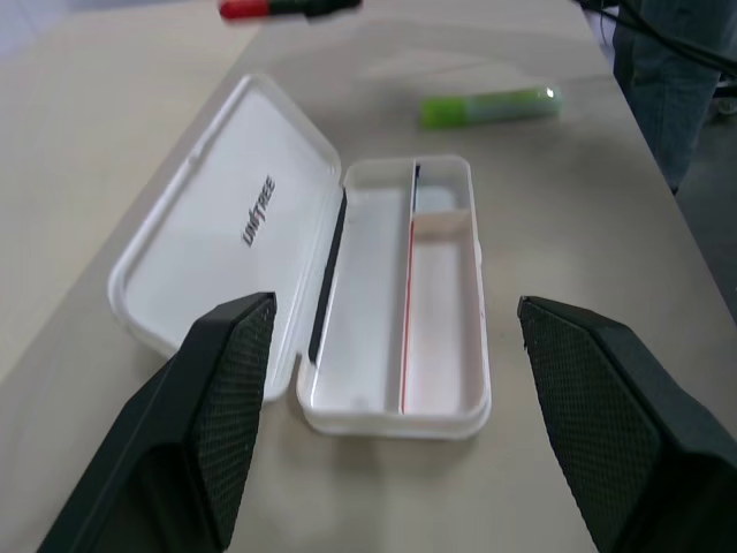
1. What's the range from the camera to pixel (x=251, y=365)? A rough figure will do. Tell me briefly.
In camera coordinates, pixel (x=251, y=365) has a depth of 8 cm.
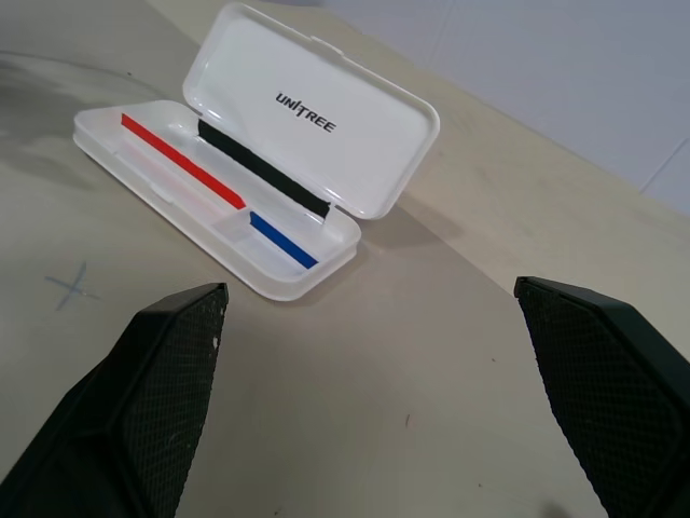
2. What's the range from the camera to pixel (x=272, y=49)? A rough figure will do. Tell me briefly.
In camera coordinates, pixel (x=272, y=49) has a depth of 28 cm.
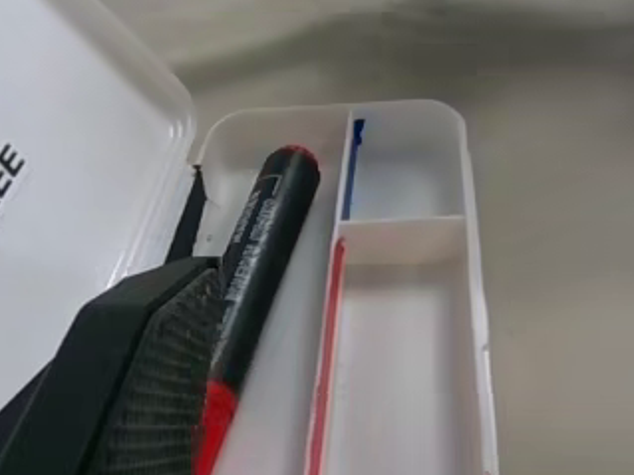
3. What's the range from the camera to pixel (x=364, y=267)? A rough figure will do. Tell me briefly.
In camera coordinates, pixel (x=364, y=267) has a depth of 23 cm.
